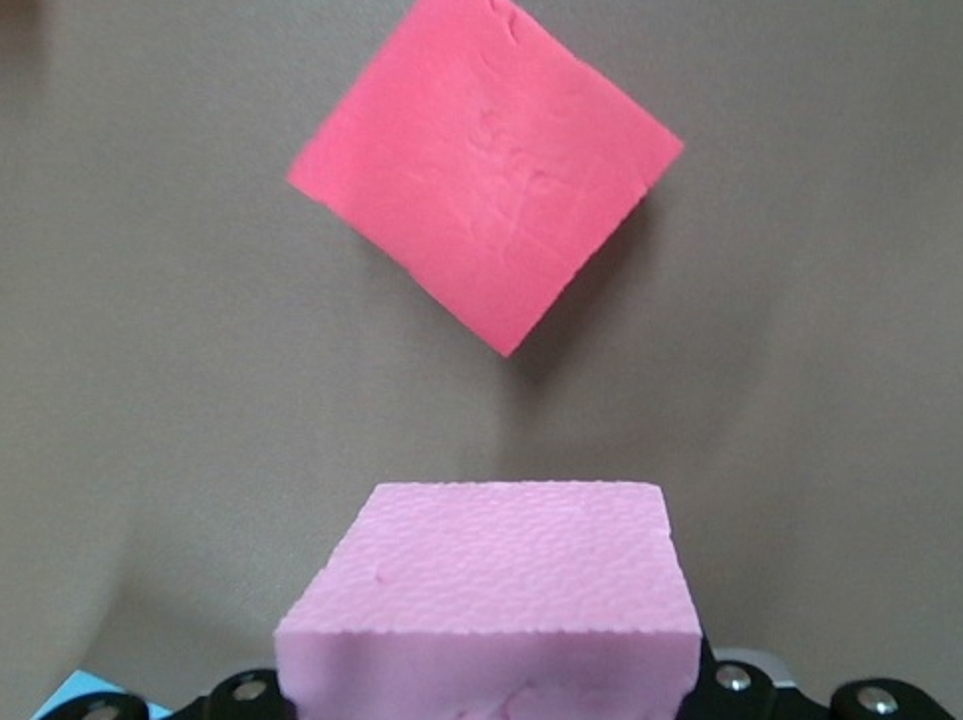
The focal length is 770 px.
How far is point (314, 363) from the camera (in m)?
0.222
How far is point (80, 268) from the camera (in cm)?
21.5
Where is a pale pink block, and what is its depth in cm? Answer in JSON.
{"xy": [493, 639], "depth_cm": 10.2}
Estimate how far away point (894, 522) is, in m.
0.239
